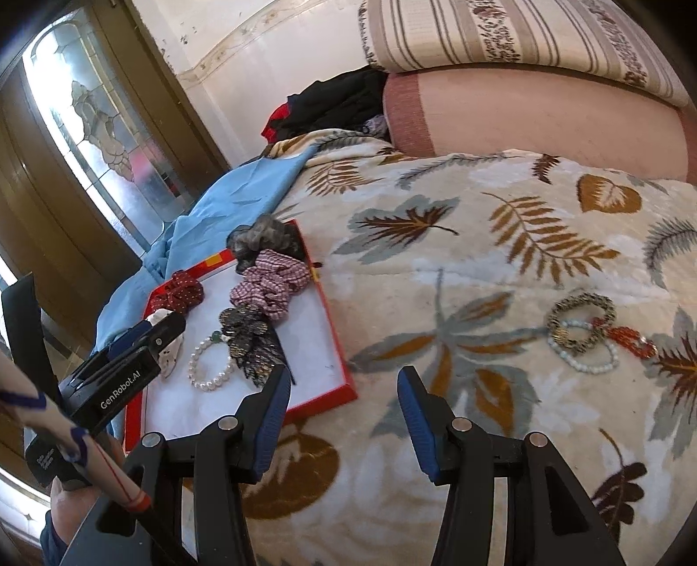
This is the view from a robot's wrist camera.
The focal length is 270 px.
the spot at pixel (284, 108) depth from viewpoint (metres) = 0.76
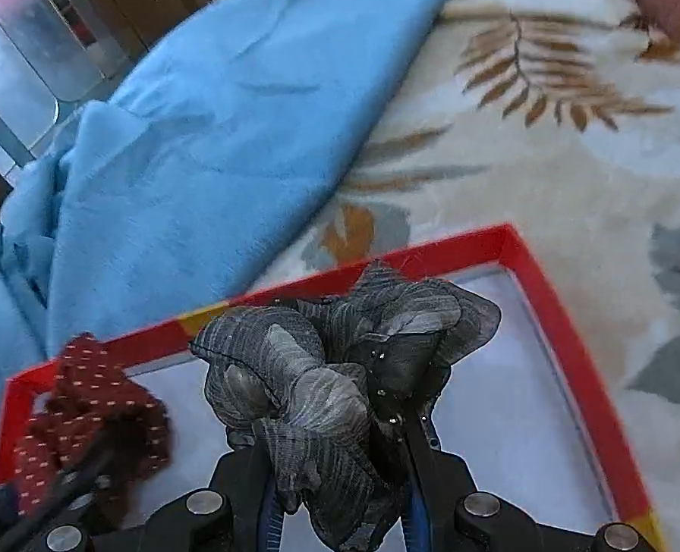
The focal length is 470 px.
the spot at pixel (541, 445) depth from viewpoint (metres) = 0.15
